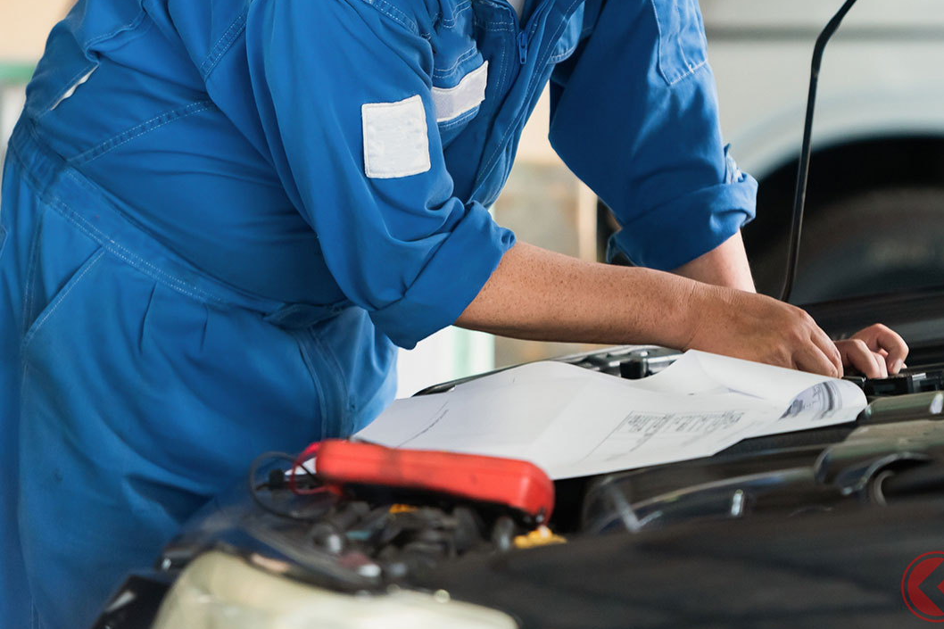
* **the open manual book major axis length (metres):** 0.38
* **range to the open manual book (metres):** 1.27
